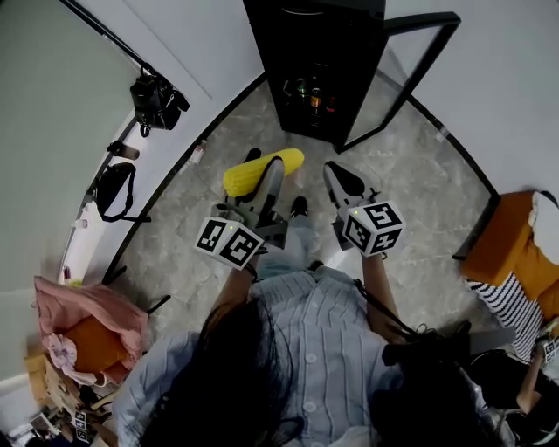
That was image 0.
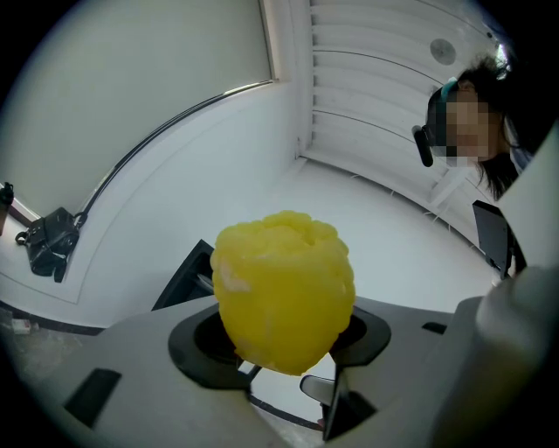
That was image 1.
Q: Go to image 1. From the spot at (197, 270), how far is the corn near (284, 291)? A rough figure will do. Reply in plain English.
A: The actual distance between the spot at (197, 270) and the corn near (284, 291) is close to 25 inches.
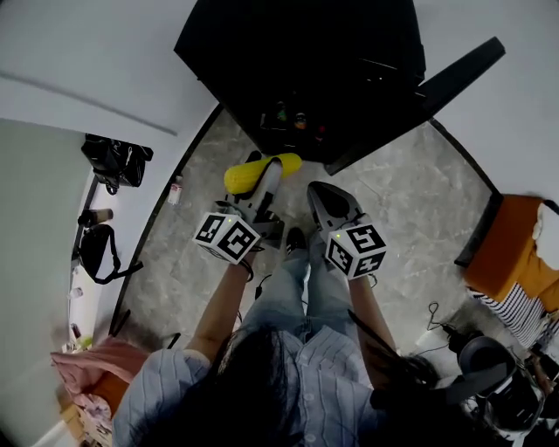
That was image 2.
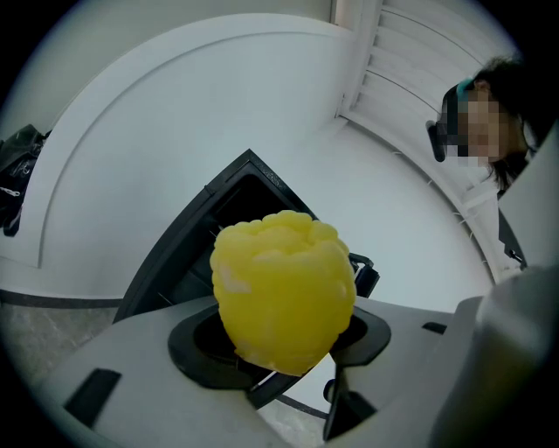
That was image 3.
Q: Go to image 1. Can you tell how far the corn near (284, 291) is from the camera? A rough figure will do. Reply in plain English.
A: In camera coordinates, the corn near (284, 291) has a depth of 2 inches.
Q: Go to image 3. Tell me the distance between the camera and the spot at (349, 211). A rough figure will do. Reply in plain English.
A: The depth of the spot at (349, 211) is 38 inches.
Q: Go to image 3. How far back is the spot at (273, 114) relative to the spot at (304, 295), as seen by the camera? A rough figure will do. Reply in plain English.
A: The spot at (273, 114) is more remote from the camera than the spot at (304, 295) by 23 inches.
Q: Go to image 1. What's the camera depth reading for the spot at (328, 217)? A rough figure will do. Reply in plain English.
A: The picture puts the spot at (328, 217) at a depth of 52 inches.
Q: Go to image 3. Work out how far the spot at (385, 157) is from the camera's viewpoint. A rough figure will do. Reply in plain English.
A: The z-distance from the camera to the spot at (385, 157) is 44 inches.
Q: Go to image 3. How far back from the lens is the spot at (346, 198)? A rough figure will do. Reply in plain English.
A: The camera is separated from the spot at (346, 198) by 39 inches.
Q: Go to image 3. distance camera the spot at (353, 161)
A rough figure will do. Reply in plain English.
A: From the lens, the spot at (353, 161) is about 43 inches away.
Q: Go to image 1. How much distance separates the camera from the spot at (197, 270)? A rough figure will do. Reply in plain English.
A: The spot at (197, 270) sits 21 inches from the camera.
